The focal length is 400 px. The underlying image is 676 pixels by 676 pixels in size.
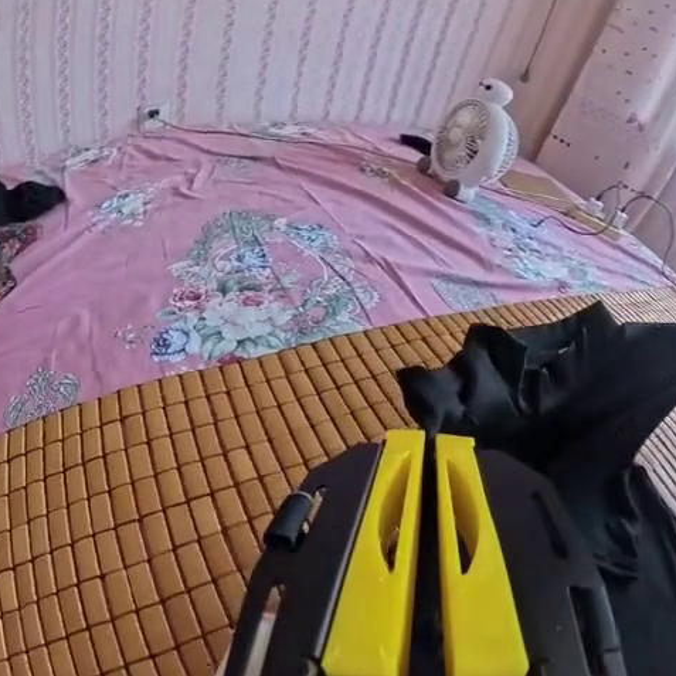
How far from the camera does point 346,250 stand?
73.5cm

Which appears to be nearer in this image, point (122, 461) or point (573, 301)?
point (122, 461)

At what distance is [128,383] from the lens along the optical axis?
0.464 m

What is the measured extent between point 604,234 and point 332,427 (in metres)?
1.150

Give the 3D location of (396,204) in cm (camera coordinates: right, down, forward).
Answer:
(12.2, -31.0, 90.7)

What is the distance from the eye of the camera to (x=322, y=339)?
0.552 meters

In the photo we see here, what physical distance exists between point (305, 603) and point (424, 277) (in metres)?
0.673

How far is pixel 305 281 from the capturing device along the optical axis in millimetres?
652

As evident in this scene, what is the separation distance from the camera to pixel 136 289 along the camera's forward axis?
604 mm

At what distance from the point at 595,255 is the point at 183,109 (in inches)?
55.41

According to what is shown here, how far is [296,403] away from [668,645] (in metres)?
0.523

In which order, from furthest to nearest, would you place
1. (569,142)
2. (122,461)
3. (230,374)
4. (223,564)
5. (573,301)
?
(569,142)
(573,301)
(230,374)
(122,461)
(223,564)

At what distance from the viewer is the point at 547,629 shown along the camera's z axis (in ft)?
0.162

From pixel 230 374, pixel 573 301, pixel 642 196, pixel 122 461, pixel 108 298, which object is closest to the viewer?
pixel 122 461

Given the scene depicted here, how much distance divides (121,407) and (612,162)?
6.771 feet

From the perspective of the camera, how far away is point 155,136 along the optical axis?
1.150 m

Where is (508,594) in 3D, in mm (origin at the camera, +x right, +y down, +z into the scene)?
(30, 47, 58)

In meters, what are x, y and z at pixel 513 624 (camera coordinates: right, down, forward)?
(0.029, 0.049, 0.052)

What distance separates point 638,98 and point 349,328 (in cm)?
185.9

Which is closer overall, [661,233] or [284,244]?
[284,244]

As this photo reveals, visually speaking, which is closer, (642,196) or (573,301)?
(573,301)

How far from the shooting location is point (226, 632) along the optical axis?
269 millimetres

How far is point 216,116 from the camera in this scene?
1.350 metres
